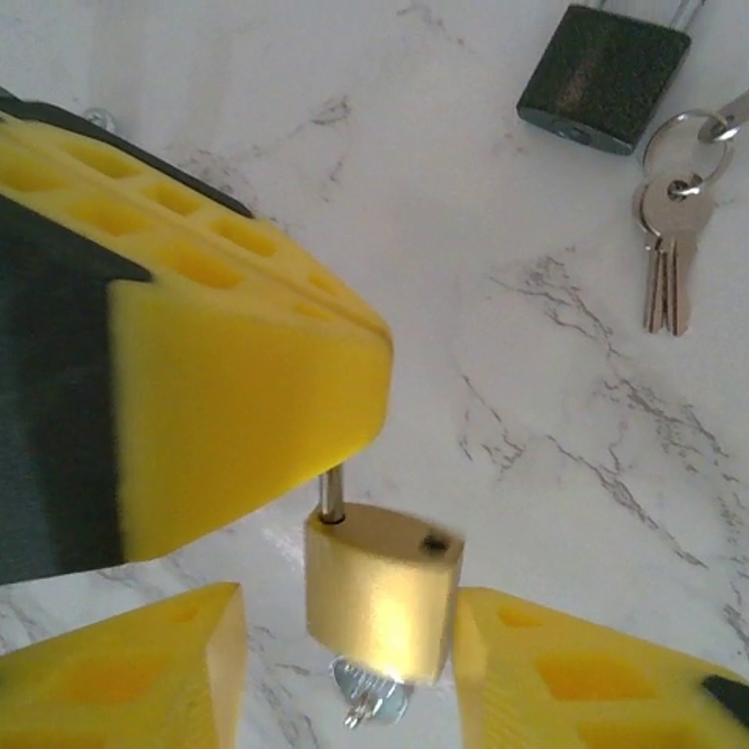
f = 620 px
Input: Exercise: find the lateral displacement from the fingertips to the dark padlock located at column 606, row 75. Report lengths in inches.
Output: 2.5 inches right
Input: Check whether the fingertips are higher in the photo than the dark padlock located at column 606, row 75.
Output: no
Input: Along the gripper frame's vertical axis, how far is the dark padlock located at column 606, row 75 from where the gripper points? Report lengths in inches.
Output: 3.0 inches up
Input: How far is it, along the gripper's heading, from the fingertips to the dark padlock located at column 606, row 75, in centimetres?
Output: 9.7 centimetres
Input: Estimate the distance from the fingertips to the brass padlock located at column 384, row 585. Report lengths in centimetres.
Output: 0.9 centimetres
